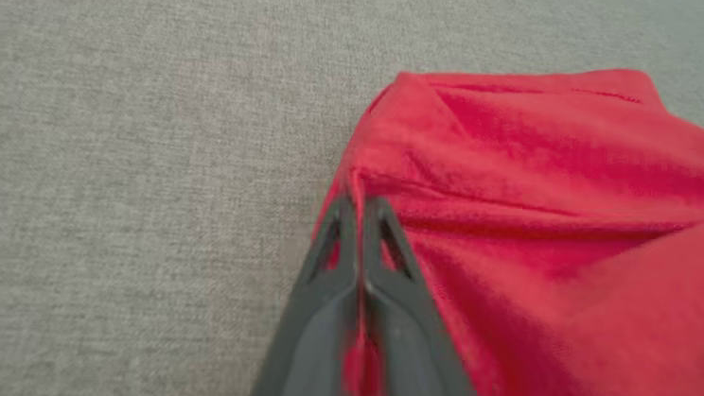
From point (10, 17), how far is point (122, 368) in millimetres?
121

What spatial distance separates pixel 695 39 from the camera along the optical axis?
25.7cm

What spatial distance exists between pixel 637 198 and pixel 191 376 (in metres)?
0.13

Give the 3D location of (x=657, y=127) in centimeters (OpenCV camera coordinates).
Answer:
(10.2, -2.4, 14.9)

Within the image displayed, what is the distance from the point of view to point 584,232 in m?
0.13

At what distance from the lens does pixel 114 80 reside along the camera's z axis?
5.54 inches

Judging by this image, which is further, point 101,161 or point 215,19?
point 215,19

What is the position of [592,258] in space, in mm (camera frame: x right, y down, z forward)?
(68, 17, 129)

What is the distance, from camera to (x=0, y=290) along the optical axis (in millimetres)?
103

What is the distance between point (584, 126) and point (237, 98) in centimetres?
10.8

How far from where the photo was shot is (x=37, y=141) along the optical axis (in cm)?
12.4

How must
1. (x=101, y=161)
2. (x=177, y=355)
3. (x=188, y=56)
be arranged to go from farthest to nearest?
(x=188, y=56) > (x=101, y=161) > (x=177, y=355)

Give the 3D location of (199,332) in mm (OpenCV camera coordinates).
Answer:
(-34, 30, 107)

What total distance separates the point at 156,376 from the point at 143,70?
93 millimetres

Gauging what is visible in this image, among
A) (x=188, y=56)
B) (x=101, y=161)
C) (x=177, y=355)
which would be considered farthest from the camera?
(x=188, y=56)

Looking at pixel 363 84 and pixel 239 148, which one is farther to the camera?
pixel 363 84

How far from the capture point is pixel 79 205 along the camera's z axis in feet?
0.38

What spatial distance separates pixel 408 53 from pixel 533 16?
0.283 feet

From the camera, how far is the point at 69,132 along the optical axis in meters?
0.13

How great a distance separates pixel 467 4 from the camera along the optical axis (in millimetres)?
215

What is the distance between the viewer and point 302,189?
0.437ft

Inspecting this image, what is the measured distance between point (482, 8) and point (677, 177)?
12.1 centimetres

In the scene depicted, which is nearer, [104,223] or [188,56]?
[104,223]
